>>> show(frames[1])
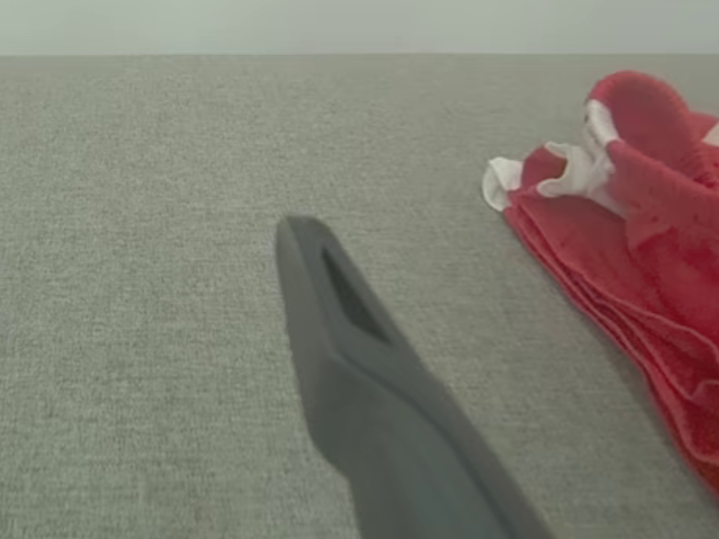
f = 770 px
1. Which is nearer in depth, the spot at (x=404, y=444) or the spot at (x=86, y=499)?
the spot at (x=404, y=444)
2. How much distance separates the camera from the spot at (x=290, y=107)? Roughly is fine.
37 cm
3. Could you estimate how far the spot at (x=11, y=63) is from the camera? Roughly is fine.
39 cm
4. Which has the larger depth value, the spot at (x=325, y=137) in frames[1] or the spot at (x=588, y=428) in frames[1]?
the spot at (x=325, y=137) in frames[1]
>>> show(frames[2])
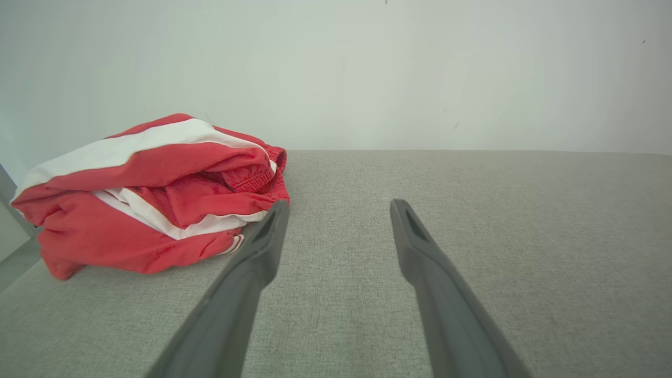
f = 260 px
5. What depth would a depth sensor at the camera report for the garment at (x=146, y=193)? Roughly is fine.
24 cm
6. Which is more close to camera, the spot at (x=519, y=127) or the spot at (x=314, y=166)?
the spot at (x=314, y=166)
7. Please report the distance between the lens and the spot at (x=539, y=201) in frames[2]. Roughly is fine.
30 cm
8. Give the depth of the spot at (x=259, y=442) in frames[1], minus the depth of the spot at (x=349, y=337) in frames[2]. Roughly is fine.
4 cm
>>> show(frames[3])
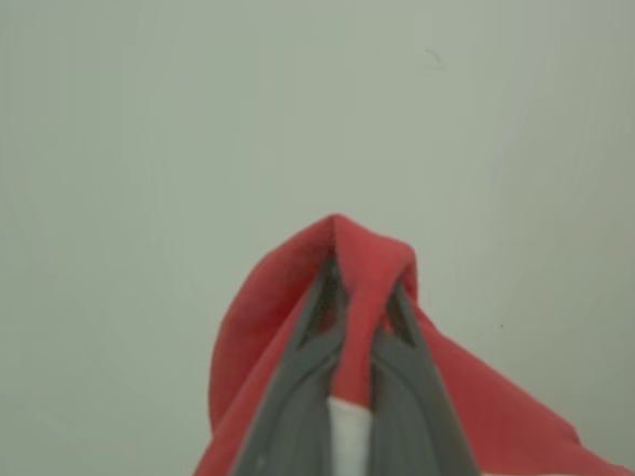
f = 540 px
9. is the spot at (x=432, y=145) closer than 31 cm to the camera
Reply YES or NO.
NO
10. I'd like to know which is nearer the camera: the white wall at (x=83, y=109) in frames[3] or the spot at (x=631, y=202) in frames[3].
the white wall at (x=83, y=109) in frames[3]
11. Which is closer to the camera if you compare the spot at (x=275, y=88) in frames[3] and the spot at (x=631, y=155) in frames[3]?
the spot at (x=275, y=88) in frames[3]
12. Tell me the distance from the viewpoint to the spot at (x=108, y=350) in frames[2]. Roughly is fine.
18 cm
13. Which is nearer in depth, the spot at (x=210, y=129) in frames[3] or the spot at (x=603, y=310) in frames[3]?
the spot at (x=210, y=129) in frames[3]
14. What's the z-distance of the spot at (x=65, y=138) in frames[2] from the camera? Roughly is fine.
64 cm
